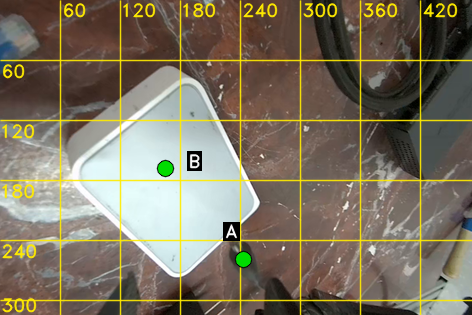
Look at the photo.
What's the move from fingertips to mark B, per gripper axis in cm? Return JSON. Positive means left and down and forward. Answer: {"left_cm": 1.6, "down_cm": -0.9, "forward_cm": 5.7}
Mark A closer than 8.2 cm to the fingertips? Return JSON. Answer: {"value": false}
